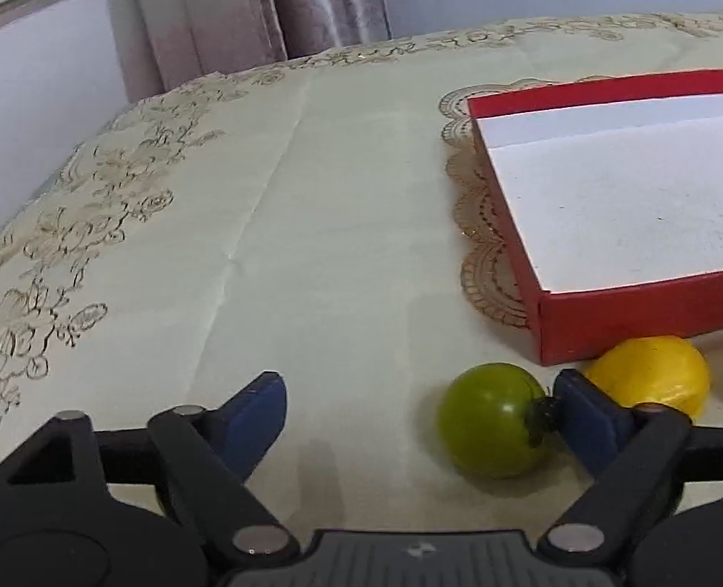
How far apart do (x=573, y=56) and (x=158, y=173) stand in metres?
0.380

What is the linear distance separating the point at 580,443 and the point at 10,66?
89.3 cm

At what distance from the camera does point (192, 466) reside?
8.1 cm

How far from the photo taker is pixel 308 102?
462mm

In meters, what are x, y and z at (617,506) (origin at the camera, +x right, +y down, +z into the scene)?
(0.035, 0.031, 0.066)

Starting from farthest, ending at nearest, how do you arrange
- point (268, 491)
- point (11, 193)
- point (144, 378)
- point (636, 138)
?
point (11, 193)
point (636, 138)
point (144, 378)
point (268, 491)

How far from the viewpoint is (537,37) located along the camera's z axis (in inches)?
18.97

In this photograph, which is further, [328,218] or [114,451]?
[328,218]

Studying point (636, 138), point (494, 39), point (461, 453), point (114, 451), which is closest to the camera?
point (114, 451)

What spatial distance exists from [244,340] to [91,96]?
30.79 inches

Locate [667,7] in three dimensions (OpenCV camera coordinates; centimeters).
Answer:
(66.5, -63.1, 92.8)

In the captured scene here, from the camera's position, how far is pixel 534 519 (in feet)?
0.465

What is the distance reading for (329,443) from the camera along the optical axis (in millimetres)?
182

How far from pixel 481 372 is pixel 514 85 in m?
0.324

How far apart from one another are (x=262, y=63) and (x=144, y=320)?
66.5 centimetres

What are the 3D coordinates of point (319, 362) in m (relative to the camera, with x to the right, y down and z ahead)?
(-0.017, 0.028, 0.214)

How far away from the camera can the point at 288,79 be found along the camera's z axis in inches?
20.73

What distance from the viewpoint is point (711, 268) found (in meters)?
0.197

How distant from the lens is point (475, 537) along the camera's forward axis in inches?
2.44

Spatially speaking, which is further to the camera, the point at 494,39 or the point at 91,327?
the point at 494,39

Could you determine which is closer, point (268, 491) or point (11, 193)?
point (268, 491)

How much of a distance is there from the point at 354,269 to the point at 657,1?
3.704ft

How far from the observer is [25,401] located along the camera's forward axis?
0.230 metres
